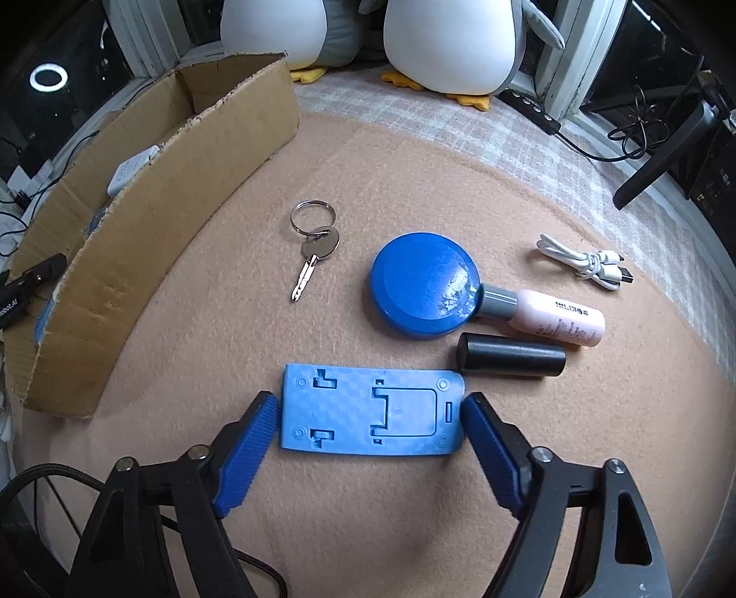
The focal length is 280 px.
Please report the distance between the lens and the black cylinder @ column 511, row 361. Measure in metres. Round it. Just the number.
0.11

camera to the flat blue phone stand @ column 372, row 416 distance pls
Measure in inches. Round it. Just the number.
4

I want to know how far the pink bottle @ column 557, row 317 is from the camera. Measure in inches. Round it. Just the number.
4

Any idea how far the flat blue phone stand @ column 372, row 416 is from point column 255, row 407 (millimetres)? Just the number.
46

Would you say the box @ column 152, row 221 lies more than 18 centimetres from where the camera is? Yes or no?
No.

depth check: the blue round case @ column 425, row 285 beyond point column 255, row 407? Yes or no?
Yes.

